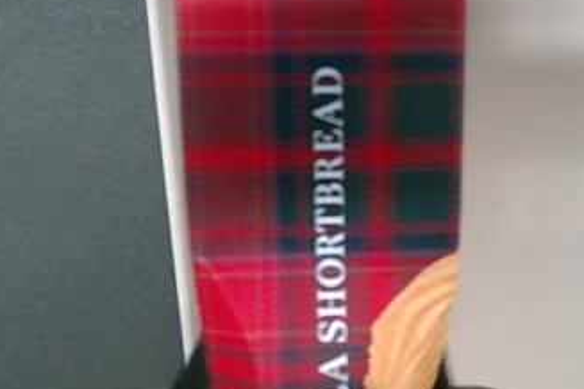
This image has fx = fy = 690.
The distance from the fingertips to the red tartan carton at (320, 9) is 9.6 centimeters.
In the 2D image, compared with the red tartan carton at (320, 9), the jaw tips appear lower.
